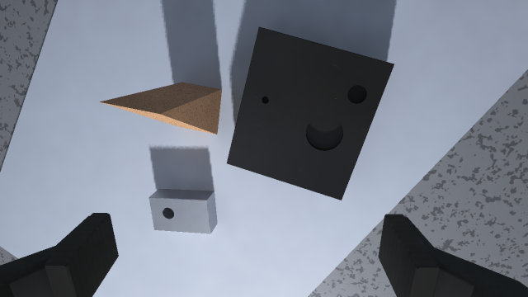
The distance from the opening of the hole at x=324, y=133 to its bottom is 6 millimetres.
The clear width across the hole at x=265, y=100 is 6 millimetres.
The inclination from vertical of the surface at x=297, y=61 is 90°.
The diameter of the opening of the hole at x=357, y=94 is 15 millimetres.
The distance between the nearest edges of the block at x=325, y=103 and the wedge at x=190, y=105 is 23 millimetres.
